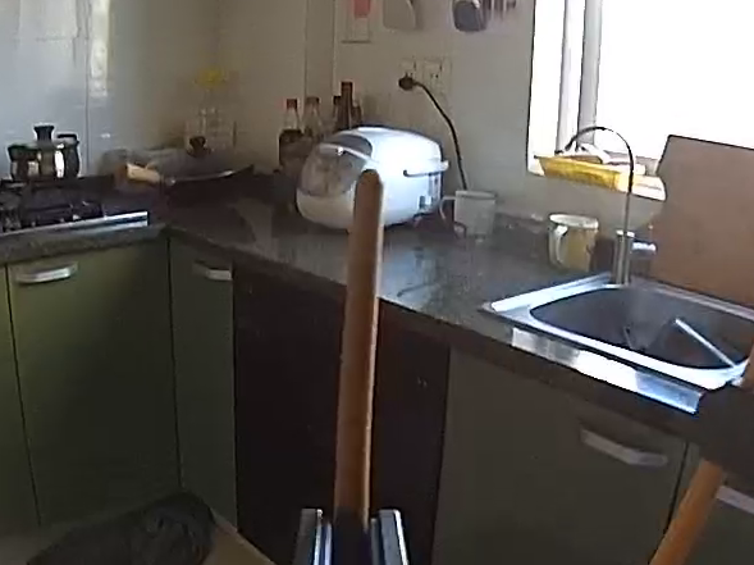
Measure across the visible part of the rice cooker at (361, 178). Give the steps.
Actual size ≈ 31.3 cm
Edge pixels: (300, 178), (442, 178)
Apparent size = 442 - 300 = 142 px
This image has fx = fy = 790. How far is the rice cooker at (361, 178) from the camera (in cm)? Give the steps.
Distance from the camera = focal length × actual size / apparent size = 790 × 31.3 / 142 = 174.1 cm
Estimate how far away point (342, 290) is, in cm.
132.7
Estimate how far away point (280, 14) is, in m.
2.078
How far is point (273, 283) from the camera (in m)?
1.494
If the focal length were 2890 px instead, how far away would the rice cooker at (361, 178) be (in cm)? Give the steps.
Distance from the camera = focal length × actual size / apparent size = 2890 × 31.3 / 142 = 637.0 cm
